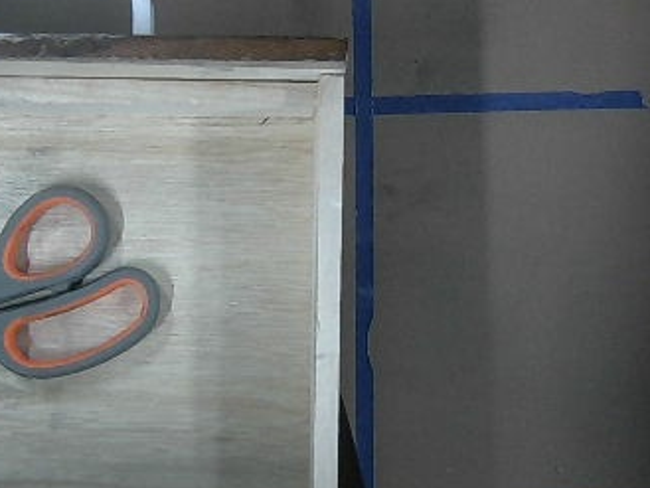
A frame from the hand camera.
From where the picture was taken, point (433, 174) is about 19.9 in away.
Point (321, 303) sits 13.9 in from the camera.
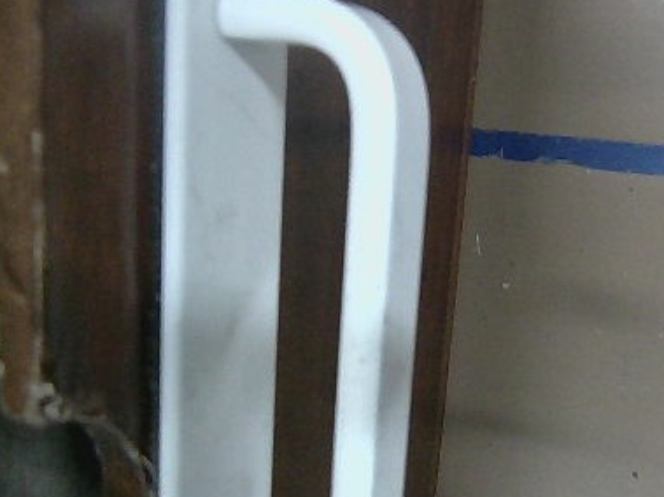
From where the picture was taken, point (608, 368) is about 10.3 in away.
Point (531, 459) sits 11.0 in from the camera.
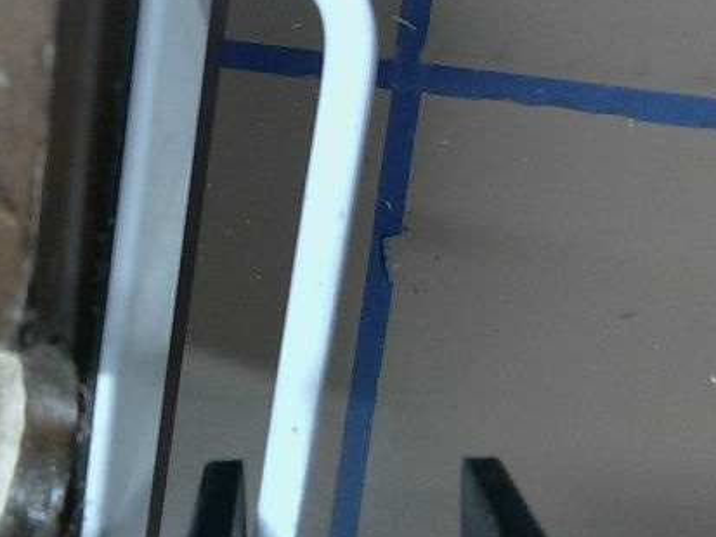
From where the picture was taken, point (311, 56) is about 10.5 in away.
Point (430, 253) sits 10.7 in from the camera.
